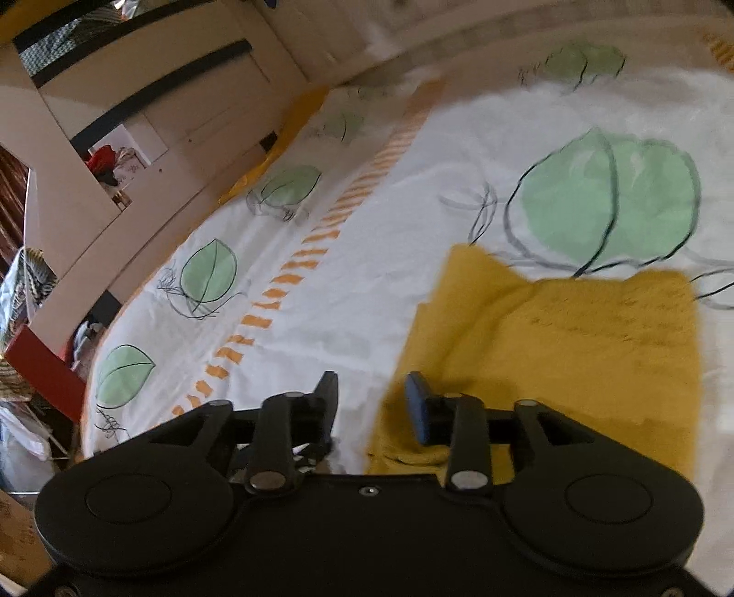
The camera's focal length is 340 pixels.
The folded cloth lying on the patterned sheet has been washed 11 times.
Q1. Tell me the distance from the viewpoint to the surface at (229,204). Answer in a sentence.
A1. The camera is separated from the surface at (229,204) by 727 mm.

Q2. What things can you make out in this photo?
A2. A folded mustard-yellow cloth on a leaf-patterned sheet, a pale slatted frame, some clutter at the left, and a black gripper in front.

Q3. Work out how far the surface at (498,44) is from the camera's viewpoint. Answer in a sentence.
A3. The scene depth at the surface at (498,44) is 738 mm.

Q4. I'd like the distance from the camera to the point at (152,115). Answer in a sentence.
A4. The scene depth at the point at (152,115) is 740 mm.

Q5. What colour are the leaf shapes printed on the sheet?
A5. They are pale green with dark outlines.

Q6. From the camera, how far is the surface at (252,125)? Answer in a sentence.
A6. In this image, the depth of the surface at (252,125) is roughly 994 mm.

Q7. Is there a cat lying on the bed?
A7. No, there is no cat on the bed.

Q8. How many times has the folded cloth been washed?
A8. 11 times

